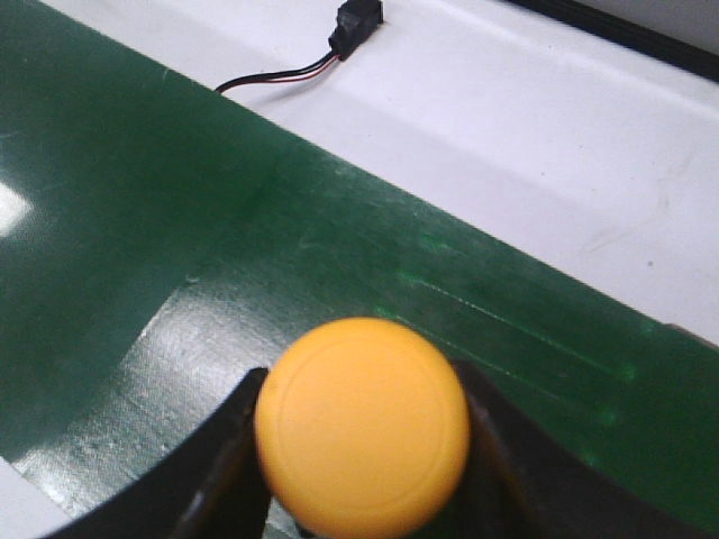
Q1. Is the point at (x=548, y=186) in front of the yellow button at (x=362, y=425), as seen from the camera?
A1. No

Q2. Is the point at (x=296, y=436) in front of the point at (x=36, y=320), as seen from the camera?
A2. Yes

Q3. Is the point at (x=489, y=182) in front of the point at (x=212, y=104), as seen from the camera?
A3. No

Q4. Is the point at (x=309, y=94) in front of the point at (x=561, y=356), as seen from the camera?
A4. No

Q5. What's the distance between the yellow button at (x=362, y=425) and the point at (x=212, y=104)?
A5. 173 mm

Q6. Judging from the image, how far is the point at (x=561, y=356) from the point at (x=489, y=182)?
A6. 130 mm

